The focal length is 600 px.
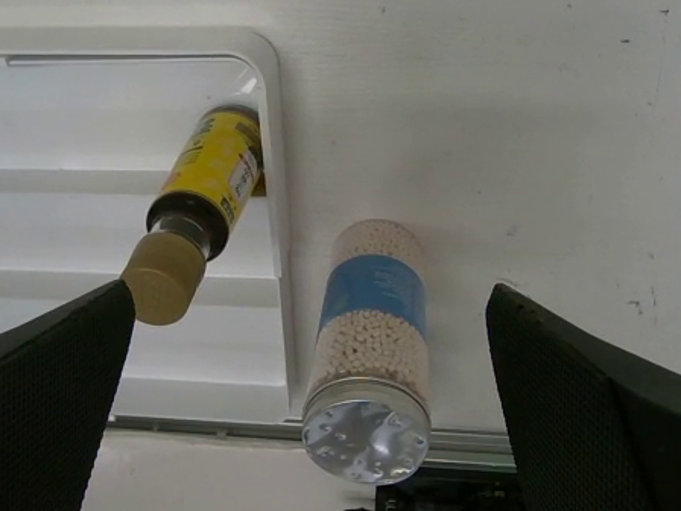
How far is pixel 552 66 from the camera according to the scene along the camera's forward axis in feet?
1.031

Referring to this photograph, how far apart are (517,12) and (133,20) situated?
20.6 cm

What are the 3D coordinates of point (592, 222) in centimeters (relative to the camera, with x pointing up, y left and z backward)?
(2.0, -15.4, -36.4)

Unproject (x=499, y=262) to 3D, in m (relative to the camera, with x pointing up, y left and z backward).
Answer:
(-0.004, -0.102, -0.386)

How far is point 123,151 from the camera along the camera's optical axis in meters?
0.358

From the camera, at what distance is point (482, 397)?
0.453 m

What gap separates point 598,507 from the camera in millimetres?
89

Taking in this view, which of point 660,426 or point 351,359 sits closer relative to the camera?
point 660,426

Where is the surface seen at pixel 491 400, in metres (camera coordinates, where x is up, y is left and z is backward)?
(-0.109, -0.114, -0.454)

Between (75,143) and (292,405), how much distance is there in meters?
0.249

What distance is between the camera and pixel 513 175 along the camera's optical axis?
0.352 meters

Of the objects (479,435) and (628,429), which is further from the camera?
(479,435)

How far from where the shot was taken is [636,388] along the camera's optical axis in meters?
0.084

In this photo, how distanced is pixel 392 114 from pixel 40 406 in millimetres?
270

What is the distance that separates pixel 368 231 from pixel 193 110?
12.6 centimetres

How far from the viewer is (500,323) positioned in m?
0.137

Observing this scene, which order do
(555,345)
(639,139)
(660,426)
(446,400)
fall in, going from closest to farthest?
1. (660,426)
2. (555,345)
3. (639,139)
4. (446,400)

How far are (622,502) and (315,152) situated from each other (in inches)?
11.56

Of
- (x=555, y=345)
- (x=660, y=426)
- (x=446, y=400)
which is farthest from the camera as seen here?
(x=446, y=400)

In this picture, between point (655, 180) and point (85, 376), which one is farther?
point (655, 180)

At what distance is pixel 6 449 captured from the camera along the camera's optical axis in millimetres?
93

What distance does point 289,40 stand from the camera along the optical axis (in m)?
0.319

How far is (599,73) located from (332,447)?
236 mm
